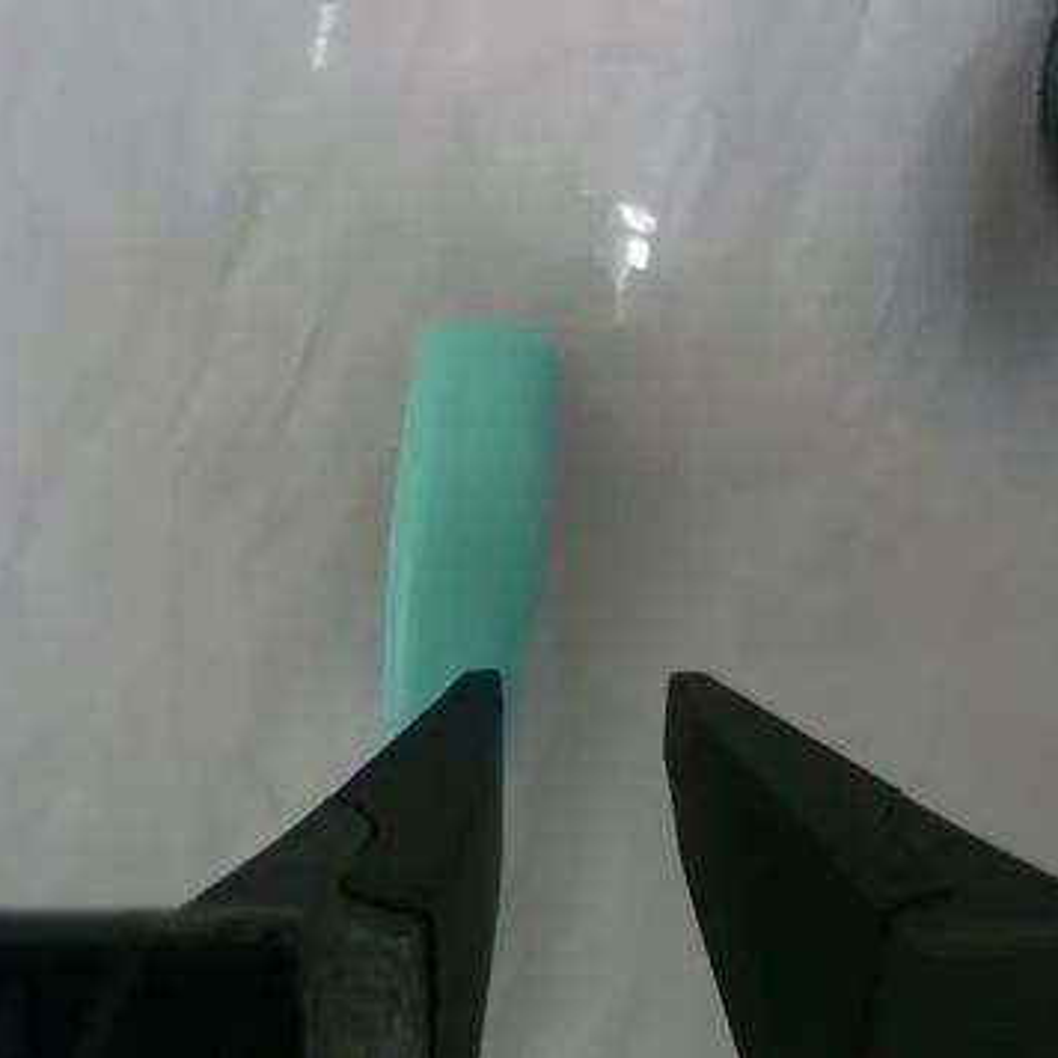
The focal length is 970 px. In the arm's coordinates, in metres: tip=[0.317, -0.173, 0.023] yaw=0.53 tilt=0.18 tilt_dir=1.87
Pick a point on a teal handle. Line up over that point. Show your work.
Teal handle: at (471, 497)
Spot straight below the gripper: (565, 645)
Gap right in the image: about -0.013 m
Gap up in the image: about 0.024 m
Image right, in the arm's axes = (cos(yaw), sin(yaw)) = (cos(0.53), sin(0.53)) = (0.863, 0.506)
Image up, in the arm's axes = (-sin(yaw), cos(yaw)) = (-0.506, 0.863)
Move = gap right * image right + gap up * image up = -0.013 * (0.863, 0.506) + 0.024 * (-0.506, 0.863) = (-0.023, 0.014) m
Target = tip + move = (0.317, -0.173) + (-0.023, 0.014) = (0.294, -0.159) m
Length of the move = sqrt((-0.023)^2 + 0.014^2) = 0.027 m
Lined up already (within 0.02 m)? 0.027 >= 0.02, so no
